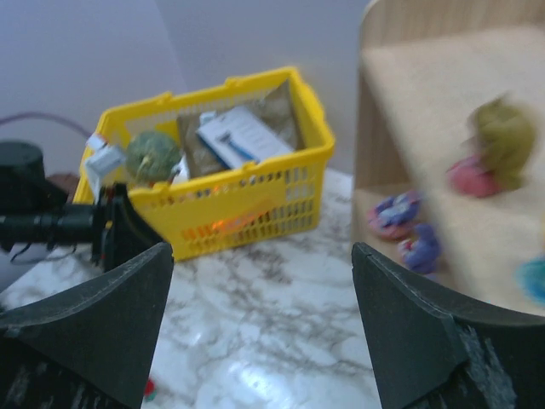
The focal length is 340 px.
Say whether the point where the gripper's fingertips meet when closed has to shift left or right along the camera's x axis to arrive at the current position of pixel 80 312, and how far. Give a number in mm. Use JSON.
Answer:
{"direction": "left", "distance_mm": 40}

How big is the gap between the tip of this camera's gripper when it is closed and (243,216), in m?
0.51

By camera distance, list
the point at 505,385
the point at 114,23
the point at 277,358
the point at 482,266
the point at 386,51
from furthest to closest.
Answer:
the point at 114,23, the point at 277,358, the point at 386,51, the point at 482,266, the point at 505,385

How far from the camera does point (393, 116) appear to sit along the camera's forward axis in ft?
0.86

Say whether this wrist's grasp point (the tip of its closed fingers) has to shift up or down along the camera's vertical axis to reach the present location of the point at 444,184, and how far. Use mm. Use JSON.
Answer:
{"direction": "up", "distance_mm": 33}

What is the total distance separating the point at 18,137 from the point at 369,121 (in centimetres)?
70.9

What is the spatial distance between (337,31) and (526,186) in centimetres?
55.3

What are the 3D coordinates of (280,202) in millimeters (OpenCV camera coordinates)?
(11, -8, 646)

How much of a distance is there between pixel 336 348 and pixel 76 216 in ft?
1.45

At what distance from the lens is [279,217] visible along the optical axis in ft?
2.25

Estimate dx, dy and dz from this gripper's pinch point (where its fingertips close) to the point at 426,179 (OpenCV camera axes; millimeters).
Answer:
(103, -37, 63)

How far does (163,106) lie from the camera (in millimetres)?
756

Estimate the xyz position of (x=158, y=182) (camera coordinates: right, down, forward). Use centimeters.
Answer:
(-26.1, -5.3, 75.1)

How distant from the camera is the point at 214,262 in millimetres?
712

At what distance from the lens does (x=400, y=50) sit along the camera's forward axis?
12.81 inches

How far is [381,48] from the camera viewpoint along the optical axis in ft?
1.10

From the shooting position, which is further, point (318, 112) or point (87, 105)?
point (87, 105)

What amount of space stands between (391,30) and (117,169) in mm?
580

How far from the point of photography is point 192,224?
64.7cm

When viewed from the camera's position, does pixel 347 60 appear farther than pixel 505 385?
Yes

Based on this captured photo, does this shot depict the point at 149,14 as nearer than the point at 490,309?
No

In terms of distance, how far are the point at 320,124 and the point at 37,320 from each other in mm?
558

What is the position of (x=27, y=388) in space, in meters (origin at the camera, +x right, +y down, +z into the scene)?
(-0.048, 0.035, 0.064)

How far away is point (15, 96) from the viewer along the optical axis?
0.67 metres

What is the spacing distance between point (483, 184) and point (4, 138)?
834 mm

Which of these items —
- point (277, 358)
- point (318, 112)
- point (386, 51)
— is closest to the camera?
point (386, 51)

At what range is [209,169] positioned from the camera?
69.4 centimetres
